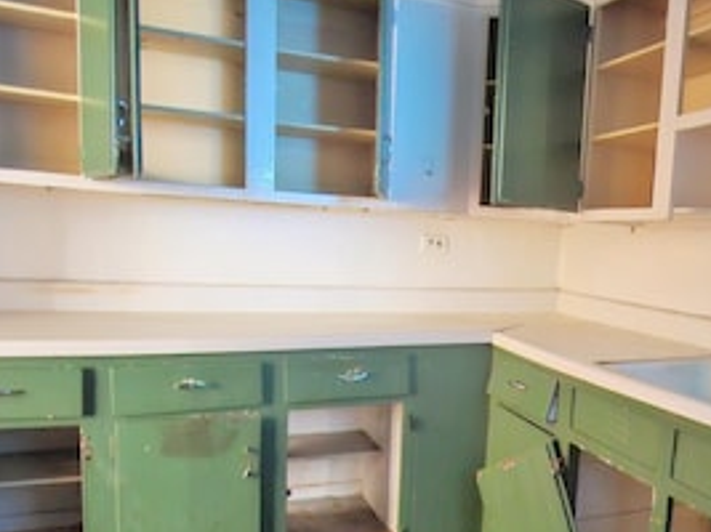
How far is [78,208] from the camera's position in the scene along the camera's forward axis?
2804 mm

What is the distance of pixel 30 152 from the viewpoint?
2.77m

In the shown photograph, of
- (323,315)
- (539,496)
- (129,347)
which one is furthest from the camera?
(323,315)

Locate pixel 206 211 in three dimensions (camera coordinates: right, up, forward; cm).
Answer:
(-53, 18, 290)

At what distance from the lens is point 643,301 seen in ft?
8.47

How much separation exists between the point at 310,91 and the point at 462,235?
0.83 metres

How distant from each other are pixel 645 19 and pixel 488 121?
0.70 m

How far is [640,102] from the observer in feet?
8.74

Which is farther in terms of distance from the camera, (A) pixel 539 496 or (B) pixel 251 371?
(B) pixel 251 371

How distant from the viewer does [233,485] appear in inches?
91.1

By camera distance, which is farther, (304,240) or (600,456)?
(304,240)

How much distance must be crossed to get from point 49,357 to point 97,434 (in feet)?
0.84

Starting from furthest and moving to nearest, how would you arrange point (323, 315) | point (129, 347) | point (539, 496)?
1. point (323, 315)
2. point (129, 347)
3. point (539, 496)

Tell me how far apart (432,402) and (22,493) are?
1496mm

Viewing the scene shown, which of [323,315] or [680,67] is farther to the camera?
[323,315]

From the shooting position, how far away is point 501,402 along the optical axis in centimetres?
247

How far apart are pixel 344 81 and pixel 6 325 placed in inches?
59.4

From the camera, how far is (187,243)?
2892 mm

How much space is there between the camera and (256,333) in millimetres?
2387

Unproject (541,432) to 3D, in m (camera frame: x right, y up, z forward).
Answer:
(0.60, -0.53, 2.20)

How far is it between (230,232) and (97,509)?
1.13 metres

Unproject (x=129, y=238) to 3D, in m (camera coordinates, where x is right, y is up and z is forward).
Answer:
(-0.79, 0.08, 2.84)

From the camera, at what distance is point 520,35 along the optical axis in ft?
8.55
